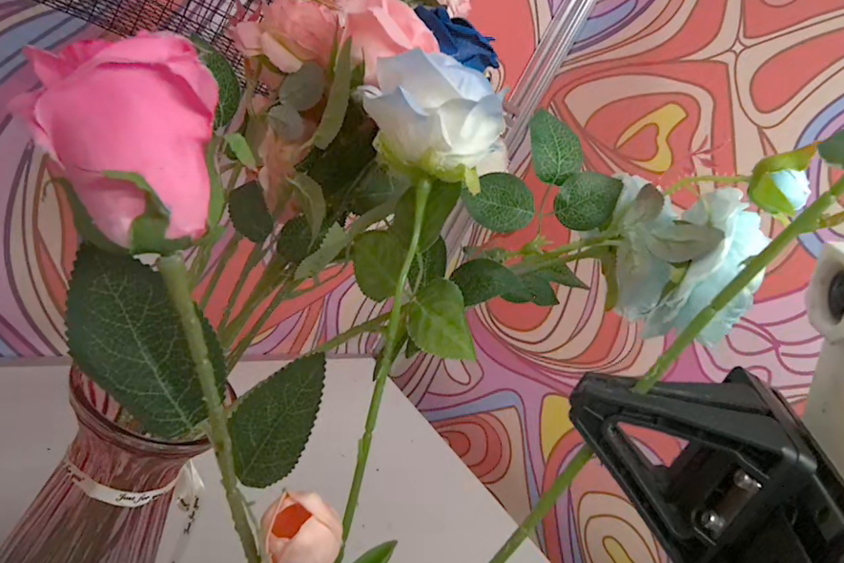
Prompt: If a robot sorting these two by position mixed up its rule and ordered them left-to-right instead of right-to-left, which comes first, the green stem located at (172, 267) or the pale blue-white rose located at (432, 104)?
Response: the green stem

Prompt: Comparing the peach tulip bud located at (298, 522) with the pale blue-white rose located at (432, 104), is it an error to call the peach tulip bud located at (298, 522) the larger one?
Response: yes

Prompt: Suppose the image is mirrored top-to-bottom; is the pale blue-white rose located at (432, 104) then positioned lower in it than the peach tulip bud located at (298, 522)?
Response: yes

Prompt: Suppose the pale blue-white rose located at (432, 104) and the green stem located at (172, 267) traded spots. Would the pale blue-white rose located at (432, 104) then be nearer the camera than the green stem located at (172, 267)?
Response: yes

Prompt: An arrow in the image starts at the green stem located at (172, 267) and ends at the pale blue-white rose located at (432, 104). Ignoring vertical movement, which way does it point, left or right?
Response: right

